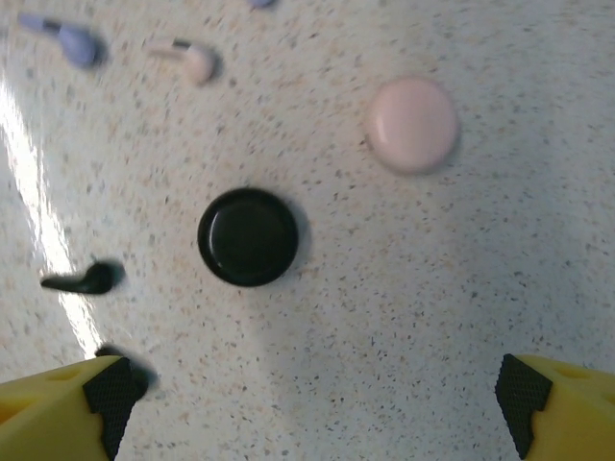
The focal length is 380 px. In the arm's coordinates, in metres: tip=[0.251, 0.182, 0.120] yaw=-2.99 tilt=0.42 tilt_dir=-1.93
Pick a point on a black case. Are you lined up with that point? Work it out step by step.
Black case: pixel (249, 236)
Spot straight below the gripper: (272, 286)
Offset right in the image ≈ -0.010 m
Offset up in the image ≈ 0.026 m
Image right, in the arm's axes = (cos(yaw), sin(yaw)) = (cos(-2.99), sin(-2.99)) = (-0.989, -0.151)
Image up, in the arm's axes = (-sin(yaw), cos(yaw)) = (0.151, -0.989)
Move = offset right × image right + offset up × image up = -0.010 × (-0.989, -0.151) + 0.026 × (0.151, -0.989) = (0.014, -0.024) m
Goal = tip + move = (0.251, 0.182) + (0.014, -0.024) = (0.265, 0.158) m
Length of the move = √(0.014² + (-0.024)²) = 0.028 m
Lined up (within 0.02 m)? 0.028 ≥ 0.02, so no
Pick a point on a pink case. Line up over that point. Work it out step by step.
Pink case: pixel (413, 125)
Spot straight below the gripper: (272, 286)
Offset right in the image ≈ 0.072 m
Offset up in the image ≈ 0.079 m
Image right, in the arm's axes = (cos(yaw), sin(yaw)) = (cos(-2.99), sin(-2.99)) = (-0.989, -0.151)
Image up, in the arm's axes = (-sin(yaw), cos(yaw)) = (0.151, -0.989)
Move = offset right × image right + offset up × image up = 0.072 × (-0.989, -0.151) + 0.079 × (0.151, -0.989) = (-0.059, -0.089) m
Goal = tip + move = (0.251, 0.182) + (-0.059, -0.089) = (0.192, 0.093) m
Length of the move = √((-0.059)² + (-0.089)²) = 0.107 m
Already lined up (within 0.02 m)? 0.107 ≥ 0.02, so no
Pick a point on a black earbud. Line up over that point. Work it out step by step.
Black earbud: pixel (82, 279)
Spot straight below the gripper: (272, 286)
Offset right in the image ≈ -0.090 m
Offset up in the image ≈ 0.007 m
Image right, in the arm's axes = (cos(yaw), sin(yaw)) = (cos(-2.99), sin(-2.99)) = (-0.989, -0.151)
Image up, in the arm's axes = (-sin(yaw), cos(yaw)) = (0.151, -0.989)
Move = offset right × image right + offset up × image up = -0.090 × (-0.989, -0.151) + 0.007 × (0.151, -0.989) = (0.090, 0.007) m
Goal = tip + move = (0.251, 0.182) + (0.090, 0.007) = (0.341, 0.189) m
Length of the move = √(0.090² + 0.007²) = 0.090 m
Already lined up (within 0.02 m)? 0.090 ≥ 0.02, so no
